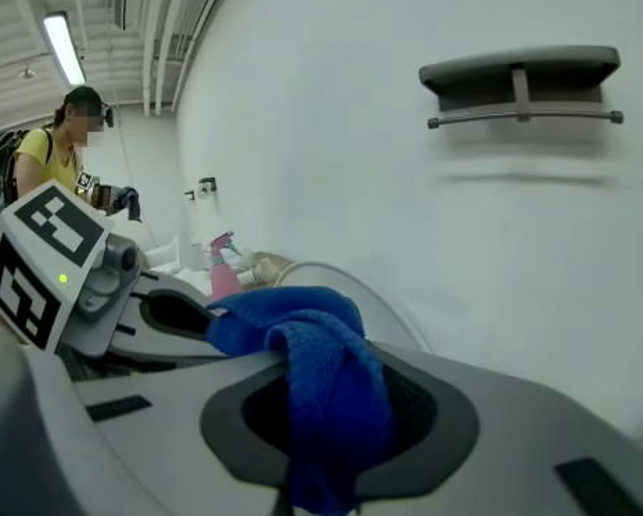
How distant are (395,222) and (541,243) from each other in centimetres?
29.6

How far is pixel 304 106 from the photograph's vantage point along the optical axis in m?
0.572

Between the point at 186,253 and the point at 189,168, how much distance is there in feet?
3.608

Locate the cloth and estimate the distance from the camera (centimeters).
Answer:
(322,373), 7.9 centimeters

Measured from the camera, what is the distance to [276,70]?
62.7 centimetres

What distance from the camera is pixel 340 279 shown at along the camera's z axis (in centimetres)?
25.3

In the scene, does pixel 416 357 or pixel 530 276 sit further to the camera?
pixel 530 276

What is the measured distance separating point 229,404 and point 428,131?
466 millimetres

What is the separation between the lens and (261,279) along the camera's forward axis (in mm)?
706

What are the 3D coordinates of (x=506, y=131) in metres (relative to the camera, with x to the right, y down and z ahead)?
(0.303, -0.207, 0.230)

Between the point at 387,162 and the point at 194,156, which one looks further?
the point at 194,156

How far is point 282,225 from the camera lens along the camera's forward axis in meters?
0.850

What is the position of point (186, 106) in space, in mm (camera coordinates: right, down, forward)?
(-1718, -1796, 1990)

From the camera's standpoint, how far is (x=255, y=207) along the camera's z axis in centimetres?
100.7

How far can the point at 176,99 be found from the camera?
232.9cm

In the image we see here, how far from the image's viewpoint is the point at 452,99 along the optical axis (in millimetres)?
272

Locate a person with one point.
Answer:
(58, 157)

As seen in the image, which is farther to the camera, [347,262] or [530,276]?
[347,262]

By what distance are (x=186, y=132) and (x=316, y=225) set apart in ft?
8.627
